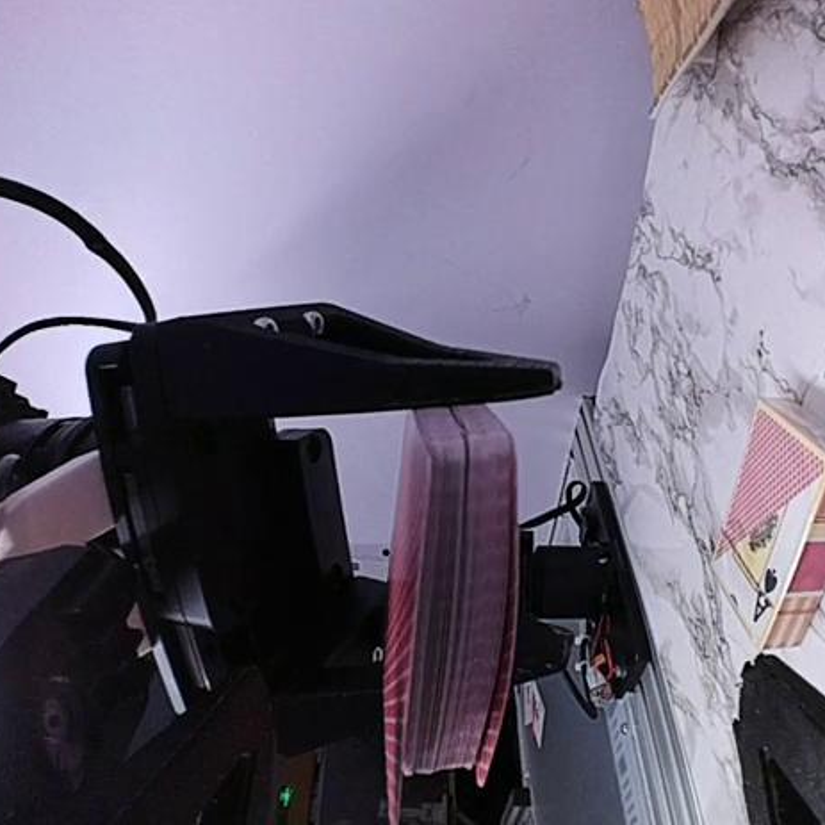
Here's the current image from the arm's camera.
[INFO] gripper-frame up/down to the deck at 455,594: Up 2 cm.
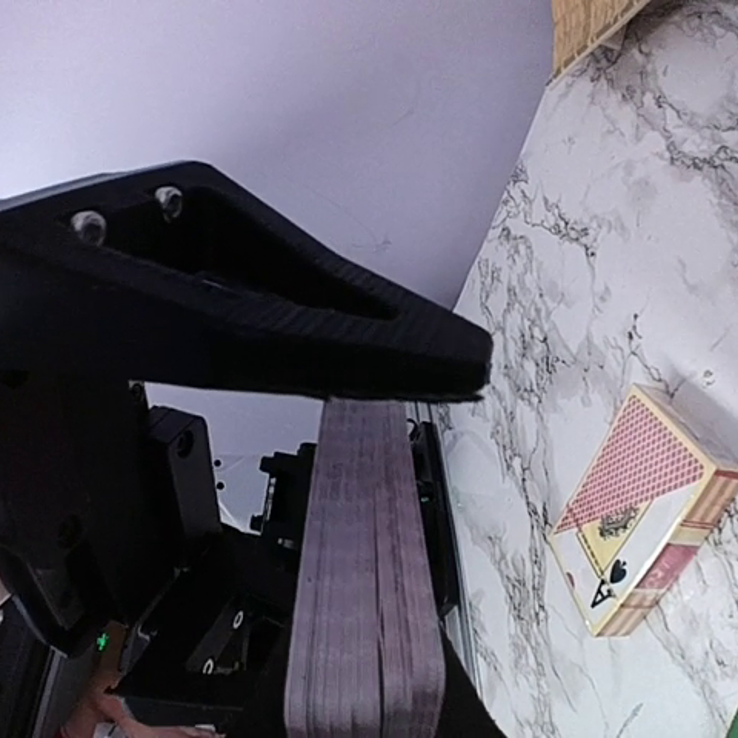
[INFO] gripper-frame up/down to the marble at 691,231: Up 5 cm.
